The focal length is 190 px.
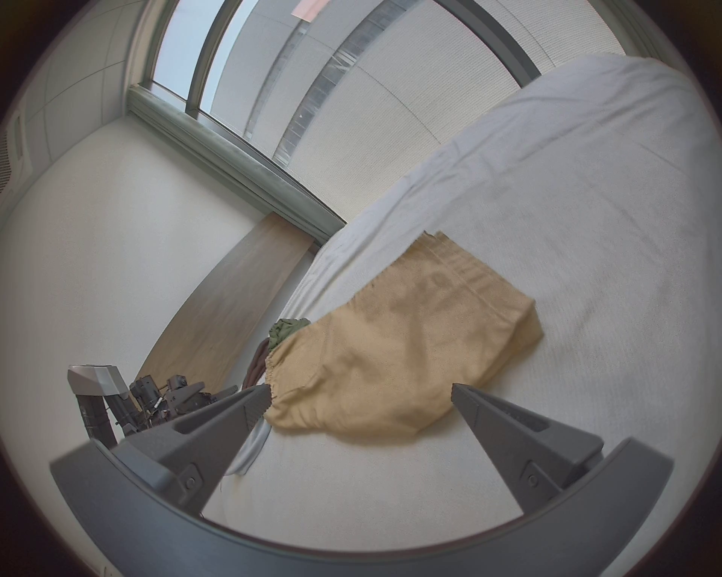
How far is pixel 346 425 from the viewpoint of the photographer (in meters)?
0.178

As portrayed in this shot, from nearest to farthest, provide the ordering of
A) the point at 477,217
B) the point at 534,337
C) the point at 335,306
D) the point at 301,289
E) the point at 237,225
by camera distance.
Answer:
the point at 534,337, the point at 477,217, the point at 335,306, the point at 301,289, the point at 237,225

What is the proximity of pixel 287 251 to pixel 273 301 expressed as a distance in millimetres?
357

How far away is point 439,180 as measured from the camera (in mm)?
455

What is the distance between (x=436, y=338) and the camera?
6.99 inches

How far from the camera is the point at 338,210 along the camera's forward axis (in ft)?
4.356

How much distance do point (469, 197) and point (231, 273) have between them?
1.172 m

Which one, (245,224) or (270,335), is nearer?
(270,335)

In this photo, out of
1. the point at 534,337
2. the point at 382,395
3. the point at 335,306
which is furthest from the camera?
the point at 335,306

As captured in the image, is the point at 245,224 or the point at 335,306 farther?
the point at 245,224

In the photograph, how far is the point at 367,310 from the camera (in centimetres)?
32.4

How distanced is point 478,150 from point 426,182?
179mm

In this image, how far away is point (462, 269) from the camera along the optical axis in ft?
0.673

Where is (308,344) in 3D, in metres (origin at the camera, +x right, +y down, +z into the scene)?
(-0.104, 0.112, 0.382)

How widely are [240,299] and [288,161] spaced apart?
0.973m

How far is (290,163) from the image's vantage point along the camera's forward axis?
117.0 centimetres

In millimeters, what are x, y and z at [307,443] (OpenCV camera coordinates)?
(-79, 231, 241)

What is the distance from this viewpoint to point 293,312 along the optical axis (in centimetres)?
81.6

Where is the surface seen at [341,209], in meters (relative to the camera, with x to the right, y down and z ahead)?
(-0.131, -0.560, 1.310)

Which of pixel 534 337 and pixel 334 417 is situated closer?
pixel 534 337

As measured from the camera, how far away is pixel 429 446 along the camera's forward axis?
125 millimetres

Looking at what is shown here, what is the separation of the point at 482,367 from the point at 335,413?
6.58 inches

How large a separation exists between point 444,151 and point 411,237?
1.700 ft
